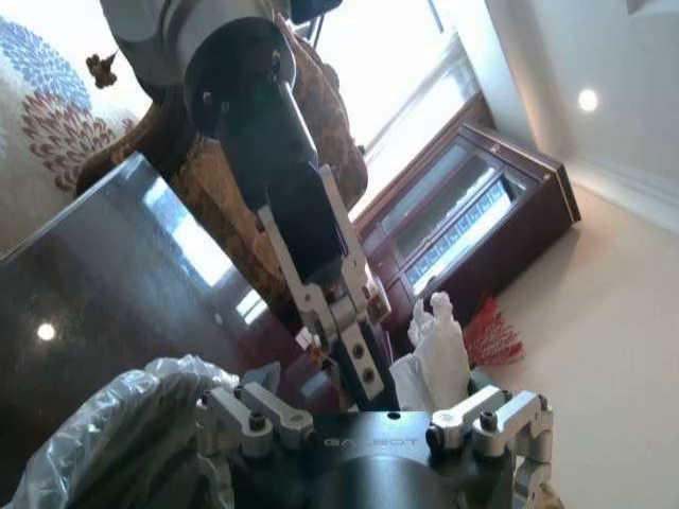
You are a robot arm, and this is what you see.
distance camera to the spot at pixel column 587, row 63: 2.50 m
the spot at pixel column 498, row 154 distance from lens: 3.15 m
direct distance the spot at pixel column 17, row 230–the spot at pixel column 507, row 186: 3.01 m
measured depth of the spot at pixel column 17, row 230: 1.07 m
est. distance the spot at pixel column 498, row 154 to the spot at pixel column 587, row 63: 0.83 m
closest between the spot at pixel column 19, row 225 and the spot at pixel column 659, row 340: the spot at pixel column 19, row 225
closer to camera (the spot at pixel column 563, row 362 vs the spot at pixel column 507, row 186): the spot at pixel column 563, row 362
